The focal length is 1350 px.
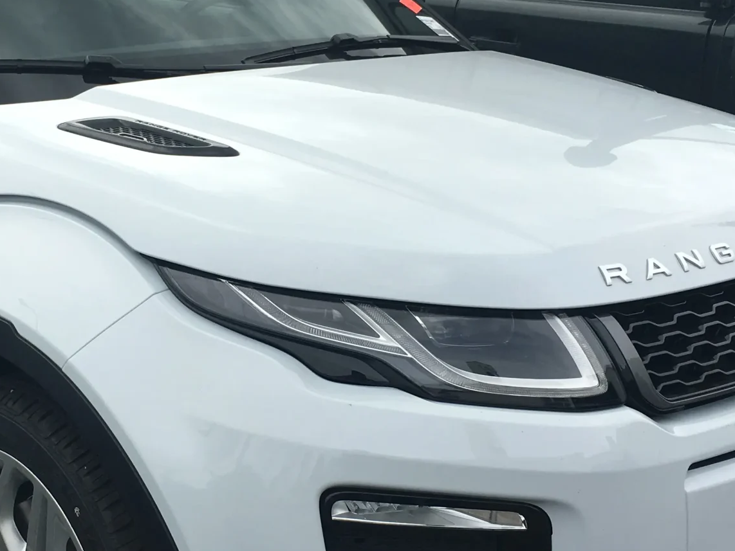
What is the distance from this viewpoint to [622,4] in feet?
15.2

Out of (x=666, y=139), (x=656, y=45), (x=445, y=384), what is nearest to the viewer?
(x=445, y=384)

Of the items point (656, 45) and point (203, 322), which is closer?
point (203, 322)

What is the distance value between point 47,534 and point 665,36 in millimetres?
2960

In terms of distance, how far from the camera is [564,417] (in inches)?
74.8

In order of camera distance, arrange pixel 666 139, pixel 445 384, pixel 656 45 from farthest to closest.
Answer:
pixel 656 45 → pixel 666 139 → pixel 445 384

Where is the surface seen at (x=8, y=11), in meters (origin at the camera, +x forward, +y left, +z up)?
(2.70, 0.73, 0.54)

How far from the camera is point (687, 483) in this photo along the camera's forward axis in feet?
6.40

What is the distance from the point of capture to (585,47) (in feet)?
15.2

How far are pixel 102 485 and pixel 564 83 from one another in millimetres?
1478

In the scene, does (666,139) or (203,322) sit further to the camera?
(666,139)

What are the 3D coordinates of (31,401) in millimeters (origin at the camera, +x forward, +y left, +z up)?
(2159, 549, -207)

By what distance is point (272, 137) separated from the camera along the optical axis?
2.30 metres

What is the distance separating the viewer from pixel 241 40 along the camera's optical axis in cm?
295

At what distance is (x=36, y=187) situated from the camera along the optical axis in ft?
7.21

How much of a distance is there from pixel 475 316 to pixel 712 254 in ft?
1.47

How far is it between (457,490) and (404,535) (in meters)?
0.10

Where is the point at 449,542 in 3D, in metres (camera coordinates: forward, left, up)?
(1.89, -0.11, -0.37)

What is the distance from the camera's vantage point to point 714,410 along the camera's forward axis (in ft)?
6.75

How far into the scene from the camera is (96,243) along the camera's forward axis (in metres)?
2.10

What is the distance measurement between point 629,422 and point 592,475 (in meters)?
0.10

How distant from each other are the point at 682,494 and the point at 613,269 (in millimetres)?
335

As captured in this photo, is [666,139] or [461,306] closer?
[461,306]
